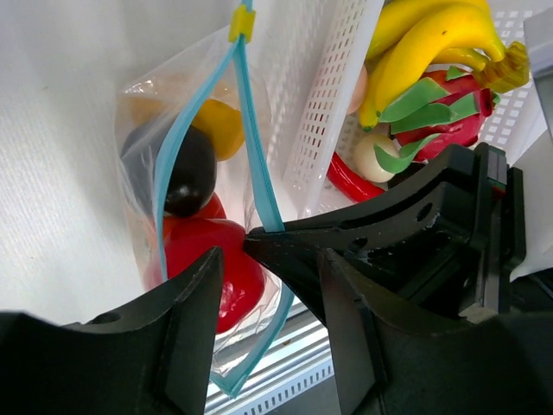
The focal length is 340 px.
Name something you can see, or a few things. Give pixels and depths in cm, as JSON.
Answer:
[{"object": "white perforated tray", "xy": [333, 95], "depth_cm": 24.7}, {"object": "red chilli", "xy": [346, 180], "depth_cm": 36.8}]

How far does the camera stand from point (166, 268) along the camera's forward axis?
0.195 meters

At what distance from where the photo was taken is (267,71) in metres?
0.313

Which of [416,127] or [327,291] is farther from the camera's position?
[416,127]

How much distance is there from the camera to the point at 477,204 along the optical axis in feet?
0.362

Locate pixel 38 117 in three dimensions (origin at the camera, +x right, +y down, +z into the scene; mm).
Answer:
(-175, -68, 244)

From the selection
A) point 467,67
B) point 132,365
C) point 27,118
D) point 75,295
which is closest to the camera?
point 132,365

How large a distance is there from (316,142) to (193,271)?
0.185 meters

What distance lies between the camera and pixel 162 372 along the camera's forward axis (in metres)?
0.067

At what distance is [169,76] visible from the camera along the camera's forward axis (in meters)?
0.262

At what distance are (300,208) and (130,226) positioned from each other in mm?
144

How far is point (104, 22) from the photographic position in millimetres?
242

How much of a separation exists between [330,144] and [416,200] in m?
0.117

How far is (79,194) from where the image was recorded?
0.275 m

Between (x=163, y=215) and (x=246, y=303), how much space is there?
85 mm

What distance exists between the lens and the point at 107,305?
1.052 feet

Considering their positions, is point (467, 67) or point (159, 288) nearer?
point (159, 288)

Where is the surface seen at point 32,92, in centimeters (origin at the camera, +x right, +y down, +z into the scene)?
(-17.5, -8.4, 23.7)
